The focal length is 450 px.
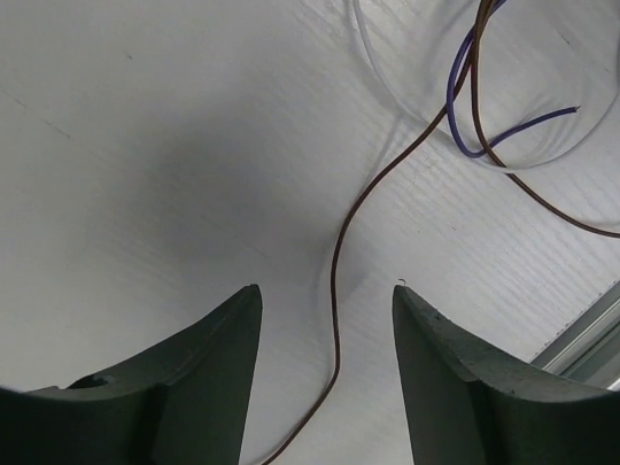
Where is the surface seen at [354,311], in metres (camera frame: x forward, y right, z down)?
(0.172, 0.016, 0.031)

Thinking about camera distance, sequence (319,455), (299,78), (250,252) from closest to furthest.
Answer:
(299,78) < (250,252) < (319,455)

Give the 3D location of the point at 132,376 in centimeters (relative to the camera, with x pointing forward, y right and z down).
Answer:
(7.6, -3.1, 2.4)

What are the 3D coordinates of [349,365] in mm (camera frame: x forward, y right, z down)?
(181, 15, 55)

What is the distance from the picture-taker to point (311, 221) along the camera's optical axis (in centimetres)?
15.8

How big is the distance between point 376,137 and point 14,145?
0.382ft

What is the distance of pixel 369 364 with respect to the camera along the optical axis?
18.2 cm

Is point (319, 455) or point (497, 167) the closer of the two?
point (497, 167)

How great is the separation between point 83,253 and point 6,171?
0.04 metres

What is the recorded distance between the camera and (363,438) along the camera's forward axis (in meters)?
0.20

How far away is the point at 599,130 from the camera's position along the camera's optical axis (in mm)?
149

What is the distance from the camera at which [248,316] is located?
0.415 ft

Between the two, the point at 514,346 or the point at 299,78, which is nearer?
the point at 299,78

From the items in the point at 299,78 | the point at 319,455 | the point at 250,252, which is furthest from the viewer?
the point at 319,455

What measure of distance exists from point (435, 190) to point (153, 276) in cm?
10.6

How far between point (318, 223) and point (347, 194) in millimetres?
14

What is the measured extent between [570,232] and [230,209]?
0.13 meters

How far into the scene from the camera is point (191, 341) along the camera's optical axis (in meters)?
0.10

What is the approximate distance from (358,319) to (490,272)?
0.177 feet

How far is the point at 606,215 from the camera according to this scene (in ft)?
0.53

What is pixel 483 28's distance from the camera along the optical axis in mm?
135

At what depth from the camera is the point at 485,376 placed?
7.4cm
